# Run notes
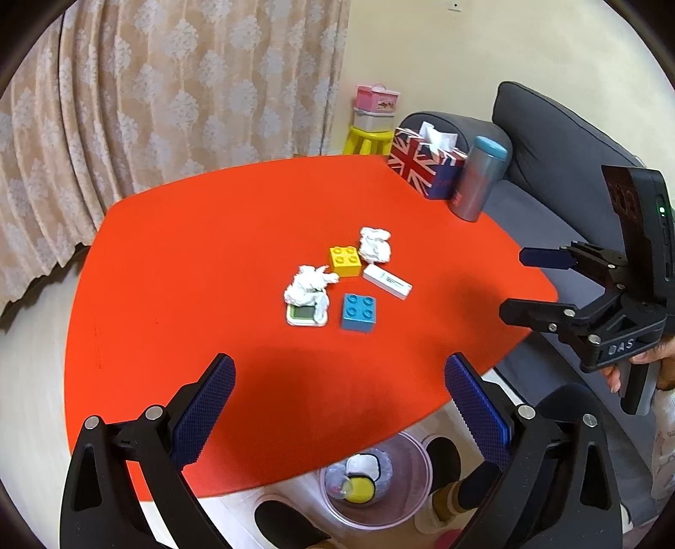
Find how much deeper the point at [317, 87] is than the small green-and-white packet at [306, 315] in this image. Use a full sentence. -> The difference in camera distance, the point at [317, 87] minus the small green-and-white packet at [306, 315], is 83.1 cm.
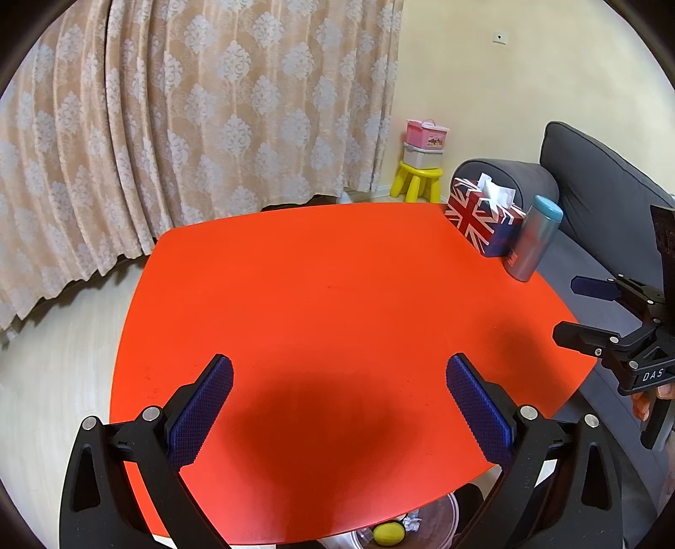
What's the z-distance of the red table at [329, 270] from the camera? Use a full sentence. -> From the look of it, the red table at [329, 270] is 38.5 cm from the camera.
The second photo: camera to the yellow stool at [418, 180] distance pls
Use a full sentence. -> In camera coordinates, the yellow stool at [418, 180] has a depth of 148.2 cm.
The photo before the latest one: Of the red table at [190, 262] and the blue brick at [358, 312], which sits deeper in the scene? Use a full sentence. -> Of the two, the red table at [190, 262] and the blue brick at [358, 312], the farther is the red table.
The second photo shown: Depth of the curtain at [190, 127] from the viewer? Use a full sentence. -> The distance between the lens and the curtain at [190, 127] is 76.8 cm.
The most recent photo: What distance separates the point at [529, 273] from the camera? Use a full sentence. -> Looking through the camera, the point at [529, 273] is about 39.0 cm away.
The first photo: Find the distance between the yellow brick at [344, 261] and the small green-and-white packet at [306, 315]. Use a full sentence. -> The distance of the yellow brick at [344, 261] from the small green-and-white packet at [306, 315] is about 8.1 cm.
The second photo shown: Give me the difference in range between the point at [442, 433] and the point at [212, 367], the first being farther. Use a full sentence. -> Subtracting the depth of the point at [212, 367] from that of the point at [442, 433] gives 11.9 cm.
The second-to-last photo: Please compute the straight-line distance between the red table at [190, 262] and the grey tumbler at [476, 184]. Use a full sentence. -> The red table at [190, 262] and the grey tumbler at [476, 184] are 46.5 cm apart.
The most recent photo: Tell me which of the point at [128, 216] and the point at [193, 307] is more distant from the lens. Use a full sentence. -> As for the point at [128, 216] and the point at [193, 307], the farther away is the point at [128, 216].
